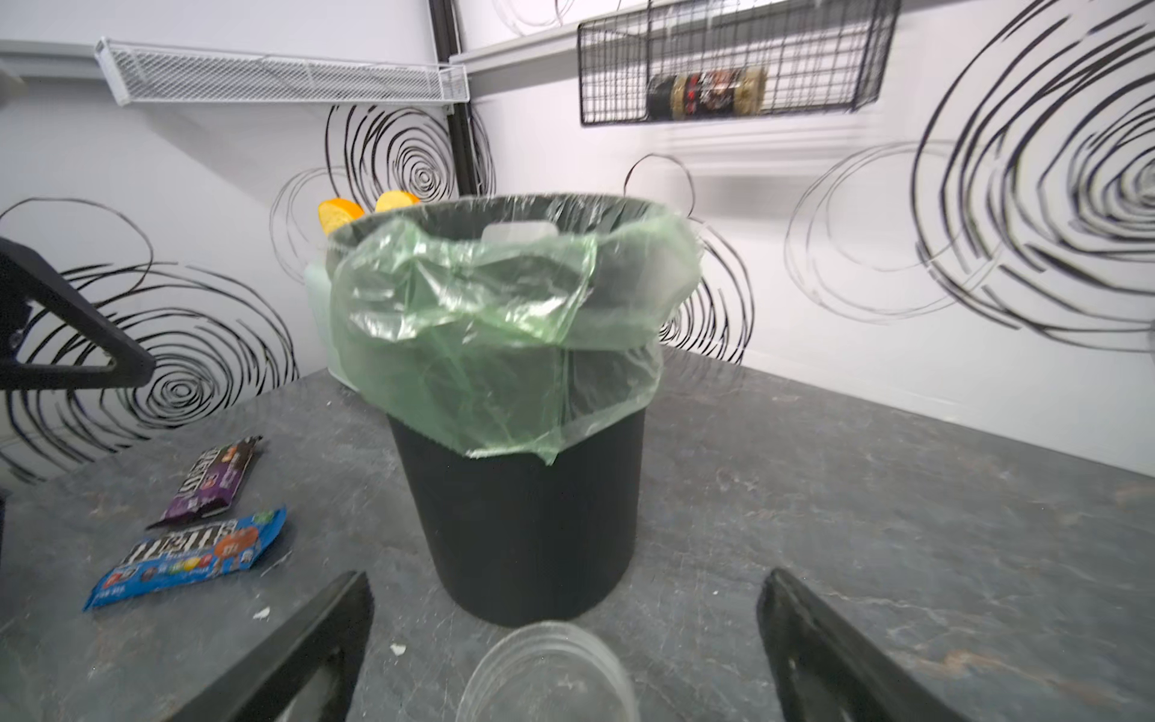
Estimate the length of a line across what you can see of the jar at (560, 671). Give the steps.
Actual size ≈ 10.0 cm
Edges: (473, 671), (627, 671)
Apparent size = 627 - 473 = 154 px
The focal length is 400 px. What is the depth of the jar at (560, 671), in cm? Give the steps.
Depth = focal length × actual size / apparent size = 400 × 10.0 / 154 = 26.0 cm
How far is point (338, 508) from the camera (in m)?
0.391
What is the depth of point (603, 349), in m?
0.193
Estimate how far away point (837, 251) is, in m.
0.507
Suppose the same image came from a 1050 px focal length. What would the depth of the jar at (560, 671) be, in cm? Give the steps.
Depth = focal length × actual size / apparent size = 1050 × 10.0 / 154 = 68.2 cm
